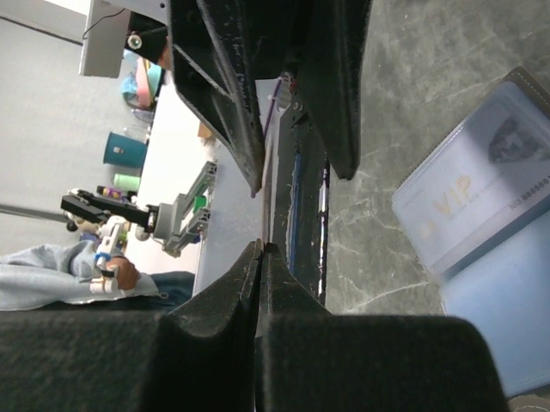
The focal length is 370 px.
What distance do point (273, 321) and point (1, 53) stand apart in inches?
134.45

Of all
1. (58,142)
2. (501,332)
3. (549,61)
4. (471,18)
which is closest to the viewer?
(501,332)

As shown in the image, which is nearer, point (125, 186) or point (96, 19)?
point (96, 19)

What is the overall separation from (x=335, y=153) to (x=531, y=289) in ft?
0.344

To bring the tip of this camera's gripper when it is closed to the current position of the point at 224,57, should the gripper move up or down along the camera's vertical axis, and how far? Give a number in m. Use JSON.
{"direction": "up", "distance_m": 0.074}

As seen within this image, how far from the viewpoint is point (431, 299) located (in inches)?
8.99

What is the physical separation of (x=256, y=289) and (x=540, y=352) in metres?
0.132

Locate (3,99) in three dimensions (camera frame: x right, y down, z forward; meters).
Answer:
(-1.893, -0.744, 2.577)

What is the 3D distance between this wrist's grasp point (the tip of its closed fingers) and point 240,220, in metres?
0.484

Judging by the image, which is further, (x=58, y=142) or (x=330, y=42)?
(x=58, y=142)

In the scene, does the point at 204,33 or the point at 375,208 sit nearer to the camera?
the point at 204,33

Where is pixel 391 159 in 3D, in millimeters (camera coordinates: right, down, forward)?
(92, -37, 294)

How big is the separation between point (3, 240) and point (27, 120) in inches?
33.28

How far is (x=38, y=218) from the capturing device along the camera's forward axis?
254.5 cm

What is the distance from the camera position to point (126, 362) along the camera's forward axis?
0.031 metres

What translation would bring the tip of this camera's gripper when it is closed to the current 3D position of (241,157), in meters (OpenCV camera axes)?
(-0.009, -0.038, 0.006)

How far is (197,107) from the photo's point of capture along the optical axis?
0.584ft

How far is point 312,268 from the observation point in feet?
1.219

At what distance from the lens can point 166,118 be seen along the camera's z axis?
112.88 inches

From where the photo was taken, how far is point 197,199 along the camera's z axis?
974mm

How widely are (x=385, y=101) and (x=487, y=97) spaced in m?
0.131

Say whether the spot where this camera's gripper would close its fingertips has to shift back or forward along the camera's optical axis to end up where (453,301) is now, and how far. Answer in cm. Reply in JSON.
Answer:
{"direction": "forward", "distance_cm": 4.9}

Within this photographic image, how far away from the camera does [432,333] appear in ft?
0.105

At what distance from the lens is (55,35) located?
9.072ft

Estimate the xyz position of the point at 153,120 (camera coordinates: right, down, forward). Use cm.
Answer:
(-95.4, -67.0, 292.3)

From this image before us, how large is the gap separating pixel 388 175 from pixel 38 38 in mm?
3278

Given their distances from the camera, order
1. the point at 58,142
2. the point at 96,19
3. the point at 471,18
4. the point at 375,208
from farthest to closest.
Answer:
the point at 58,142
the point at 96,19
the point at 375,208
the point at 471,18
